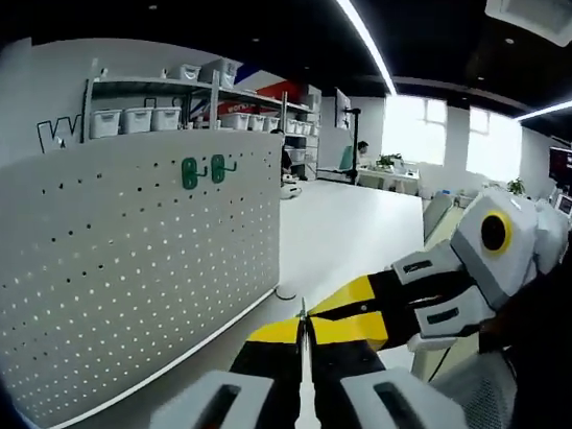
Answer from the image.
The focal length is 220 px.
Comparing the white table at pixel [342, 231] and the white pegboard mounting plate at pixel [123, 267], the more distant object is the white table.
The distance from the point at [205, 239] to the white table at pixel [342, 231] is 68.8 centimetres.
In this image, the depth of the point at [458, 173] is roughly 429.7 centimetres.
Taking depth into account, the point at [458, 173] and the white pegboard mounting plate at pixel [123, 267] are 623.3 centimetres apart.
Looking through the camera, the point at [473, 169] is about 406.1 centimetres away.
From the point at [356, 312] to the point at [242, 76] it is 414.0 centimetres.
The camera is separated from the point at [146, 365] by 24.5 centimetres.
